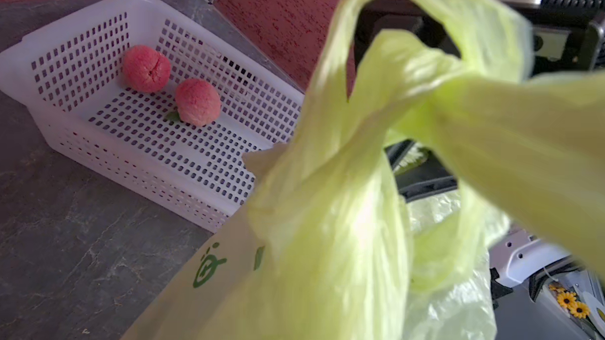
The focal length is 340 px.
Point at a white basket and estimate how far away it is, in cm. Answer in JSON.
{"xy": [164, 168], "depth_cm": 35.5}
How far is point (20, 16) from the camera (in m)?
0.48
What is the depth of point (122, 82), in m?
0.49
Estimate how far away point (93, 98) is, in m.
0.45
